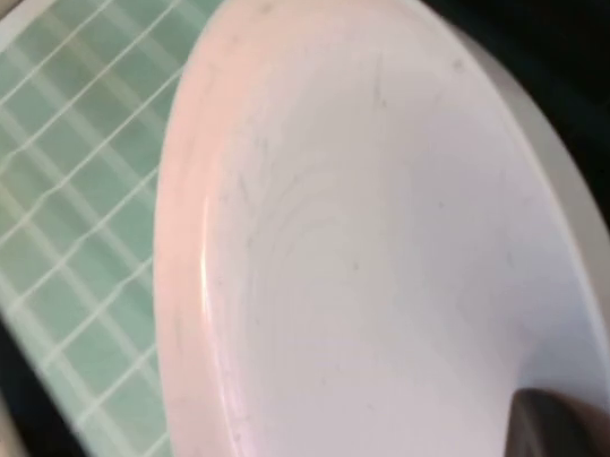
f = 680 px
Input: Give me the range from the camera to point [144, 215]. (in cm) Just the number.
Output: 47.0
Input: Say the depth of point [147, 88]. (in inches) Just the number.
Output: 19.8
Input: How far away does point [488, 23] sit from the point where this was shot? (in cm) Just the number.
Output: 43.0
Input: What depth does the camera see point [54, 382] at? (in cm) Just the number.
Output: 45.0
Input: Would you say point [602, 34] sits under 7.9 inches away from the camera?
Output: no
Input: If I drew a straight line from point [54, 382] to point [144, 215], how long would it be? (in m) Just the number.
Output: 0.125
